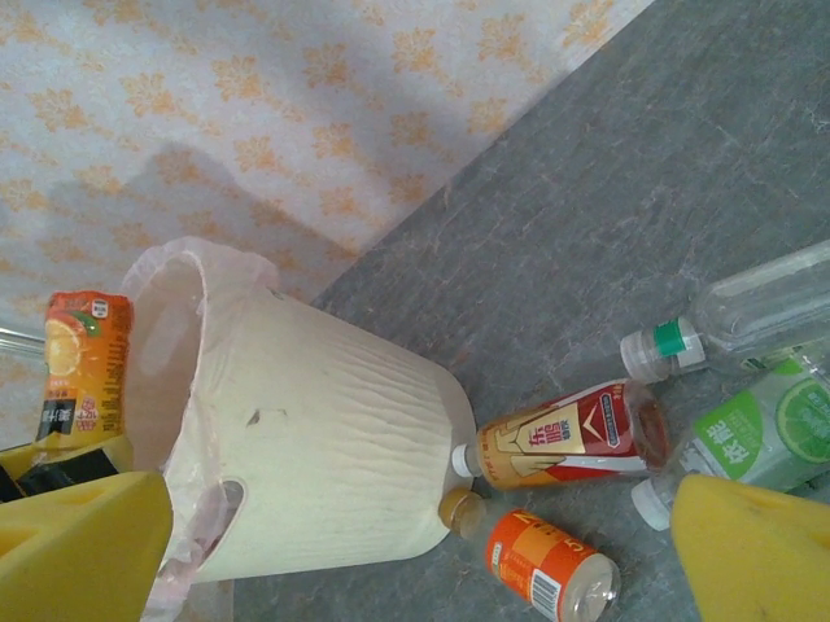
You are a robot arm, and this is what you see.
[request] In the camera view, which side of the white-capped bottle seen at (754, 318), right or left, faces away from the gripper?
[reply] Right
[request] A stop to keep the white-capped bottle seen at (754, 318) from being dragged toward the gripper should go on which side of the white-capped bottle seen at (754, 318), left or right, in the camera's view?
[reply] Left
